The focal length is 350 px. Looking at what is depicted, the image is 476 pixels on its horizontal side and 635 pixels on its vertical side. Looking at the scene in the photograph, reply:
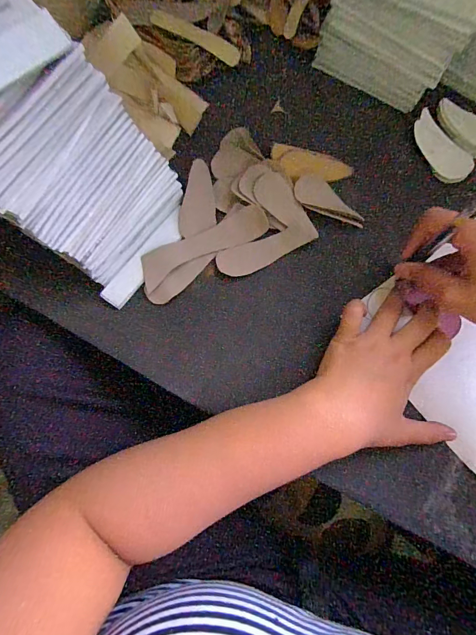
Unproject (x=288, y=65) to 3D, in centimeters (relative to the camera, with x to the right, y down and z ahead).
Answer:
(4.9, -24.5, 34.1)

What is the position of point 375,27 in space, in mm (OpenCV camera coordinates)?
(116, -246, 297)

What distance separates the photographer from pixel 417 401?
31.3cm

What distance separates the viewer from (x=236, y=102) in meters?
0.334

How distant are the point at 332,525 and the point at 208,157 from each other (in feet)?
1.175

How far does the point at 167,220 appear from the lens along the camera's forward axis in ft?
1.008

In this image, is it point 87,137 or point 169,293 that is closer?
point 87,137

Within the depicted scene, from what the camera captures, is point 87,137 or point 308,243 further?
point 308,243

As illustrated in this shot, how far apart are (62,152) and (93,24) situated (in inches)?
6.50

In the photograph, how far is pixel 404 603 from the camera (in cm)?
27.9

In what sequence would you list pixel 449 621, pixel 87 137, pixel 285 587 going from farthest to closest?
pixel 285 587 > pixel 449 621 > pixel 87 137

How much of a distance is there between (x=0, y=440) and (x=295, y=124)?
0.411 meters

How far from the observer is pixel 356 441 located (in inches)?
10.11

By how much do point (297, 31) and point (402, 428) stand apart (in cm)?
37.3

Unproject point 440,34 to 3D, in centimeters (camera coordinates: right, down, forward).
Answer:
(16.1, -22.5, 27.8)

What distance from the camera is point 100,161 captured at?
24.9cm

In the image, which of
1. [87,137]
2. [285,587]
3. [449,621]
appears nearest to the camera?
[87,137]

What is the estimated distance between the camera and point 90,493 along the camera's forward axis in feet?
0.818

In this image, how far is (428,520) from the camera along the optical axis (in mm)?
295

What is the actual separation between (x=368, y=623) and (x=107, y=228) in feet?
1.232

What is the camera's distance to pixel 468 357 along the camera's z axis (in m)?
0.309

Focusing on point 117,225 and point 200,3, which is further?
point 200,3

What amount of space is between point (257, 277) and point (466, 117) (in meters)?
0.259
